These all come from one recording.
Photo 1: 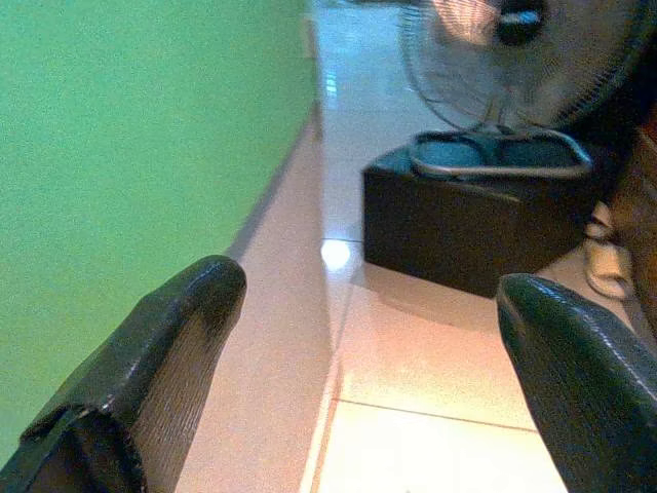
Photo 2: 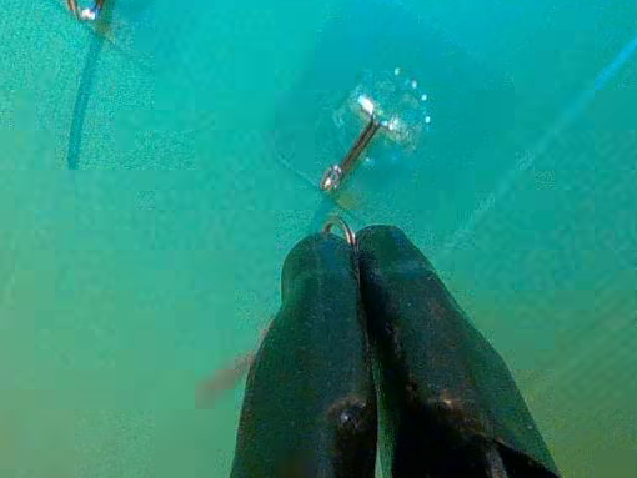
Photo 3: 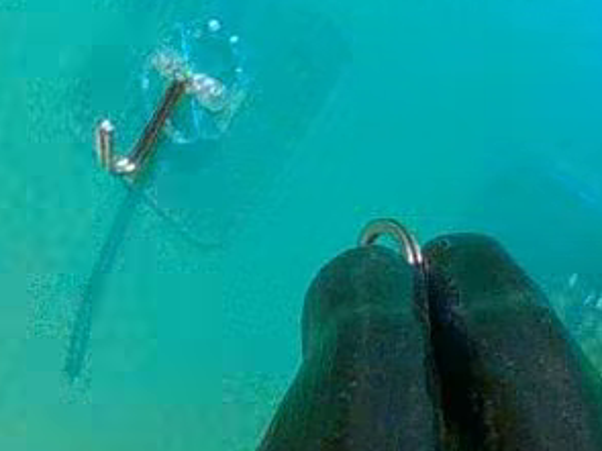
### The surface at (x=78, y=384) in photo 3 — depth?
~7.5 in

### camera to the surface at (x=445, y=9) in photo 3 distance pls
~5.6 in

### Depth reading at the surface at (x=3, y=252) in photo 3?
~7.7 in

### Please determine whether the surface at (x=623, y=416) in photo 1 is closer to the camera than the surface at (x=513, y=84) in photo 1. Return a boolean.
true

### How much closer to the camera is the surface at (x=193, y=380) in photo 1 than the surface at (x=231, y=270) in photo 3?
3.6 in

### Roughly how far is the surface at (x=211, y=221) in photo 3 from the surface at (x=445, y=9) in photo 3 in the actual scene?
~2.5 in

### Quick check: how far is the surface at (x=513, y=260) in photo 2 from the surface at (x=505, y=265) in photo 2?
~0.1 in

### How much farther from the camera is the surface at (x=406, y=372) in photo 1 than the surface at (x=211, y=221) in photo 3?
27.3 in

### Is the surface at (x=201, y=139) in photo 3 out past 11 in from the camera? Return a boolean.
false

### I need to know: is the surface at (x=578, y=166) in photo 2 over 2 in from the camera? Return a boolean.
true

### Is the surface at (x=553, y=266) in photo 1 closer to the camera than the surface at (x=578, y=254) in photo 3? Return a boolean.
false

